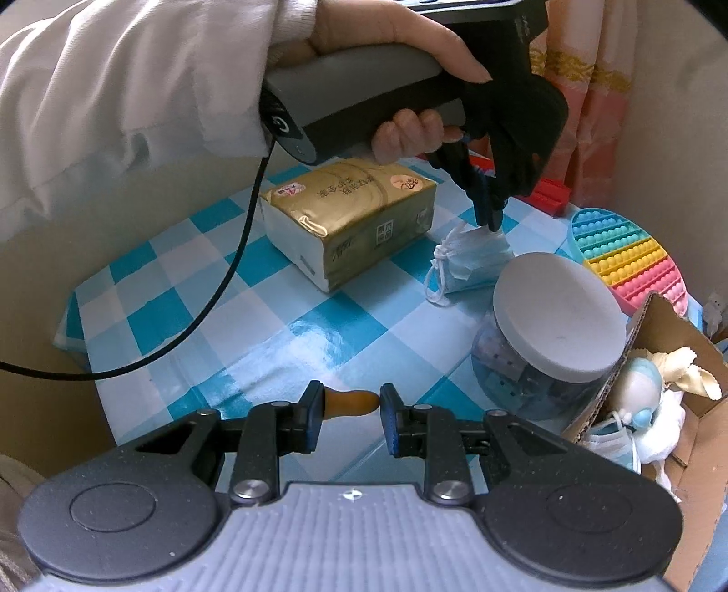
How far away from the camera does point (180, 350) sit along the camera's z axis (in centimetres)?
25.0

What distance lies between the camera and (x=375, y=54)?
0.11 metres

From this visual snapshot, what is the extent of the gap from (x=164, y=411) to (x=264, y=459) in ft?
0.63

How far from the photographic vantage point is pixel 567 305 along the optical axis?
186 mm

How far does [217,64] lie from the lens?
84mm

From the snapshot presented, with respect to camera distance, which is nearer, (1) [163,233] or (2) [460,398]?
(2) [460,398]

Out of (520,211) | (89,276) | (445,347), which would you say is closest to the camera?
(445,347)

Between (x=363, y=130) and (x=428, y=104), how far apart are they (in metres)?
0.04

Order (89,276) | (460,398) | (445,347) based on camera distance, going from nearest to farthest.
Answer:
(460,398) < (445,347) < (89,276)

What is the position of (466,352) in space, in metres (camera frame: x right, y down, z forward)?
(0.087, 0.030, 0.249)

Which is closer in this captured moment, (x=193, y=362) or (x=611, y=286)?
(x=193, y=362)

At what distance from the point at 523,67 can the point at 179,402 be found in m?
0.30

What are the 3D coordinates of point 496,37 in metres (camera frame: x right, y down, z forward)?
(0.068, -0.131, 0.111)

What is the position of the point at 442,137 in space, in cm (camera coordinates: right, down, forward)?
(4.5, -8.7, 14.9)

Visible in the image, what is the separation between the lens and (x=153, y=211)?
1.097 feet

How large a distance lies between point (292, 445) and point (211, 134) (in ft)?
0.36

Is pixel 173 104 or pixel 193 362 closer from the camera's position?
pixel 173 104

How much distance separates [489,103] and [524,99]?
0.02m

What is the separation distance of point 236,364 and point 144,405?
0.271 ft

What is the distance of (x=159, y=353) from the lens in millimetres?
242

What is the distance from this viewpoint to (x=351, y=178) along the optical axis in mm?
291

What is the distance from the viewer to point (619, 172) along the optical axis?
0.75 meters

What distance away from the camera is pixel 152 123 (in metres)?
0.09
